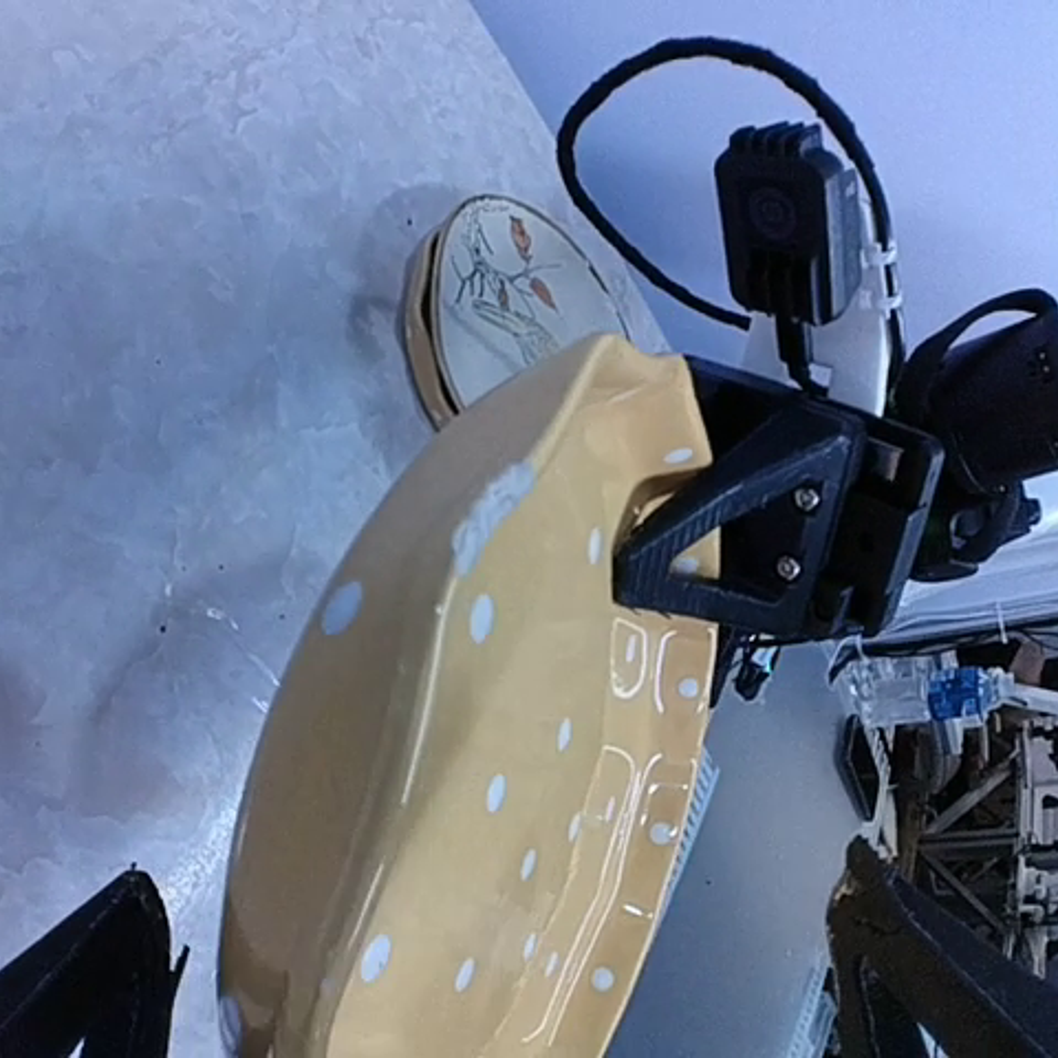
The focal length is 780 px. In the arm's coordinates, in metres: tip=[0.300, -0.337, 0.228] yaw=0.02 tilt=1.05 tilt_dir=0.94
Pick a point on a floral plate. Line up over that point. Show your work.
Floral plate: pixel (497, 274)
Going straight down, the gripper lands at: (49, 807)
Error right in the image ≈ 0.218 m
Error up in the image ≈ 0.311 m
Image right, in the arm's axes = (cos(yaw), sin(yaw)) = (cos(0.02), sin(0.02)) = (1.000, 0.020)
Image up, in the arm's axes = (-sin(yaw), cos(yaw)) = (-0.020, 1.000)
Move = error right * image right + error up * image up = 0.218 * (1.000, 0.020) + 0.311 * (-0.020, 1.000) = (0.212, 0.315) m
Goal = tip + move = (0.300, -0.337) + (0.212, 0.315) = (0.512, -0.022) m
Length of the move = sqrt(0.212^2 + 0.315^2) = 0.380 m
Lined up before moving (within 0.02 m)? 0.380 >= 0.02, so no
